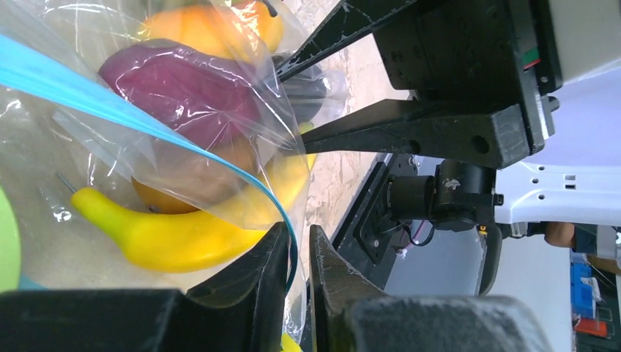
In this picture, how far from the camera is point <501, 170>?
36.5 cm.

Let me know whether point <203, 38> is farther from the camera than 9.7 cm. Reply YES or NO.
YES.

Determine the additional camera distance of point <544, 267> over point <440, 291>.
122.3 cm.

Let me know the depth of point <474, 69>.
12.0 cm.

